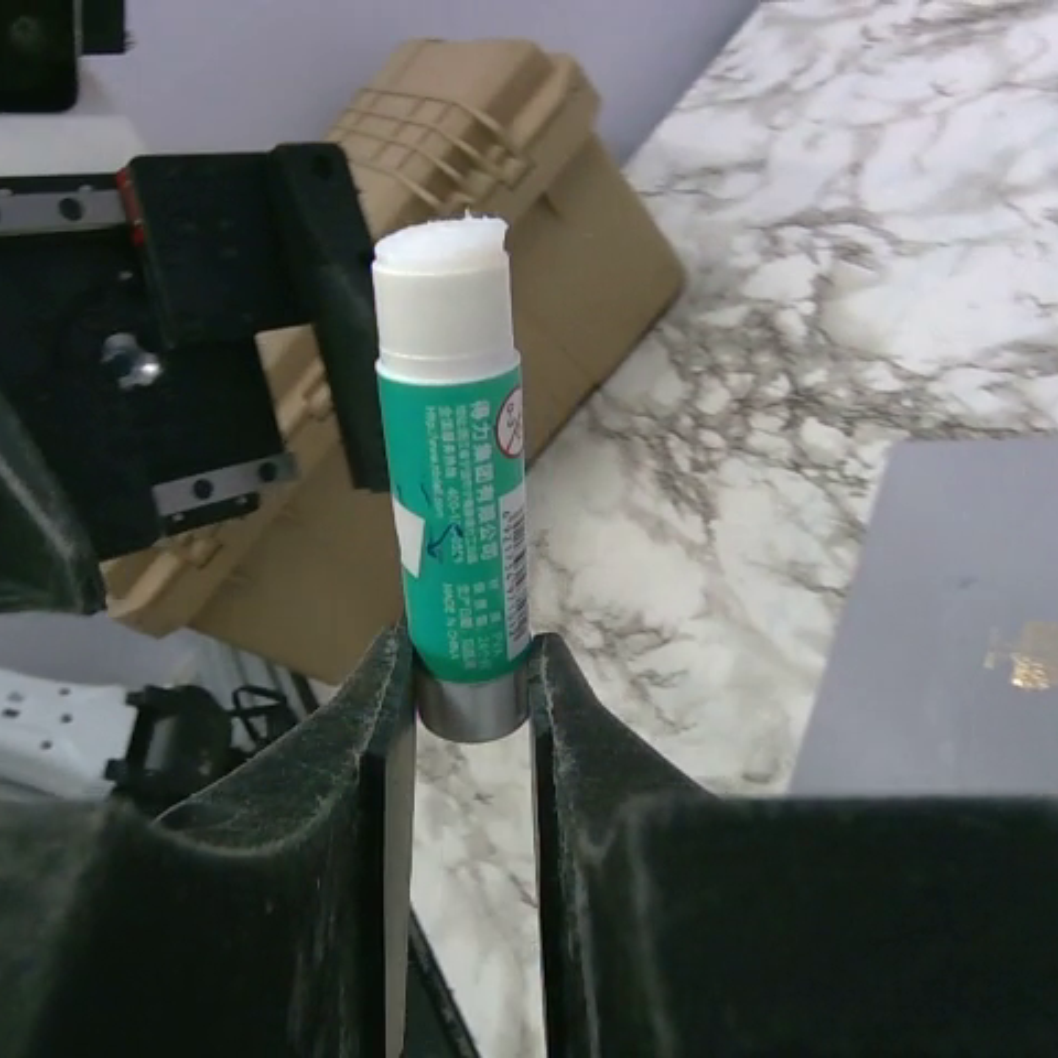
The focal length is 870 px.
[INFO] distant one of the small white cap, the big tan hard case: the big tan hard case
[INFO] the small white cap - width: 0.017 m
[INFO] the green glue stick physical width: 0.018 m
